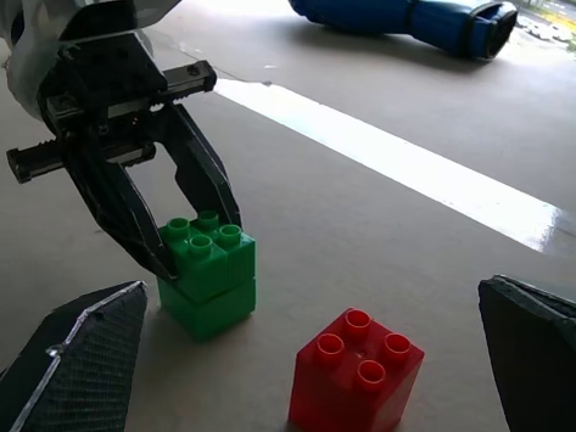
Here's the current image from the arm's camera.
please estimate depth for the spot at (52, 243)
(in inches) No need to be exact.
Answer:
10in.
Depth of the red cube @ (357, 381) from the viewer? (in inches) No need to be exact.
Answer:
Roughly 6in from the viewpoint.
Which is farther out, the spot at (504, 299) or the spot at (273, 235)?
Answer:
The spot at (273, 235) is the farther one.
